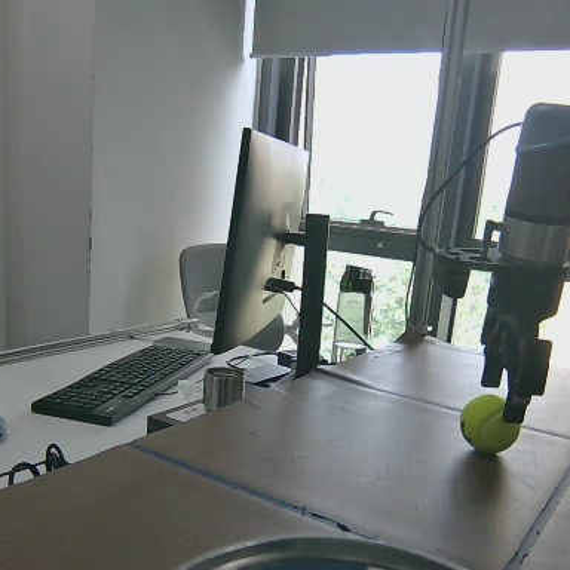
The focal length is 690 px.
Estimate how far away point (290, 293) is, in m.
1.26
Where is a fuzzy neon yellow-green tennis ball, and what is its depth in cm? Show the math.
Pixel: (486, 429)
Edges: (472, 399), (502, 450)
Size in the image = √((502 - 472)² + (450 - 399)²) = 59 px
Real size ≈ 6.6 cm
Depth = focal length · real size / size in the image = 690 · 6.6 / 59 = 77.2 cm
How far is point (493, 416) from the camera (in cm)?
77.4
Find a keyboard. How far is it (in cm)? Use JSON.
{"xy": [116, 389], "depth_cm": 117.4}
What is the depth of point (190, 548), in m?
0.55
